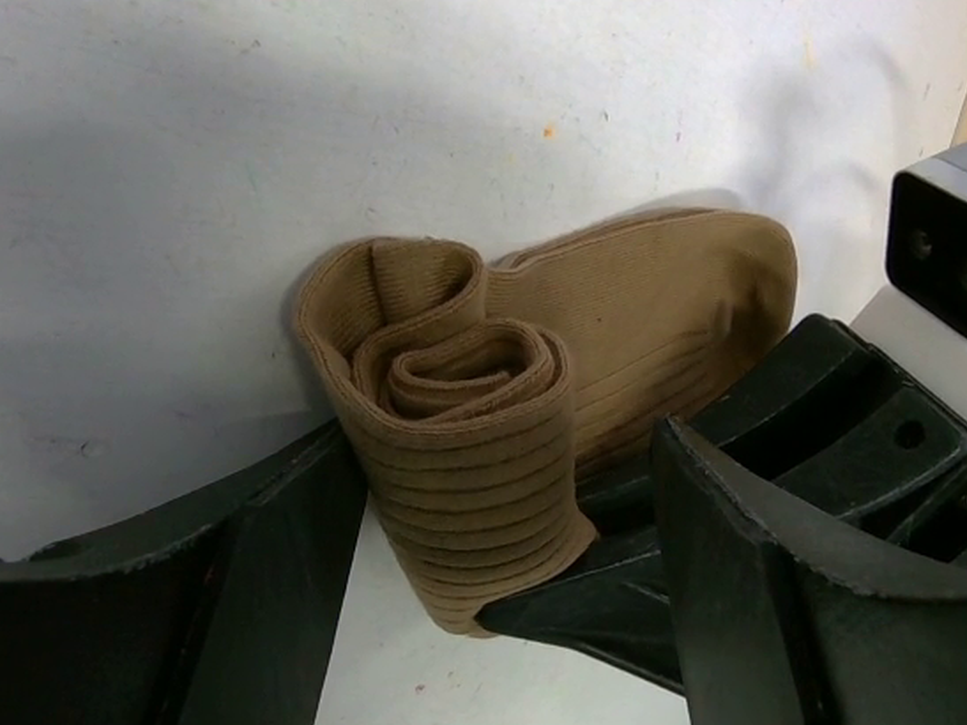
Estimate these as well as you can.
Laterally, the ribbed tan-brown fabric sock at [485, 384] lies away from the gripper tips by 4 millimetres left.
